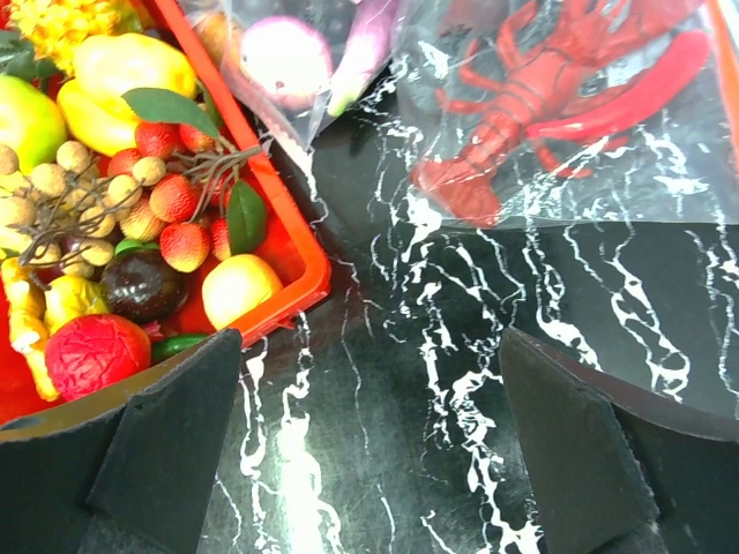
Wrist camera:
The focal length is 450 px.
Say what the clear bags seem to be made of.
They seem to be made of thin, transparent plastic.
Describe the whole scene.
A red bin full of what look like artificial fruits and vegetables sits at the left on a black surface with white marble-like veins. Clear bags along the top hold more items, including a red lobster and a long red chili-like shape. Two dark gripper fingers reach in from the bottom corners.
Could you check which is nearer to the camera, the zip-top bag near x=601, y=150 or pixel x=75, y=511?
Pixel x=75, y=511.
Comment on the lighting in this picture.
The lighting is bright, with a strong white glare reflecting off the glossy dark surface near the bottom.
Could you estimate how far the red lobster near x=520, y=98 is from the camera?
Around 0.374 meters.
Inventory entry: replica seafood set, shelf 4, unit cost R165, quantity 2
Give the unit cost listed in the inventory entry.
R165 per unit
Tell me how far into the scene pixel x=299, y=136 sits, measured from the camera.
Around 0.317 meters.
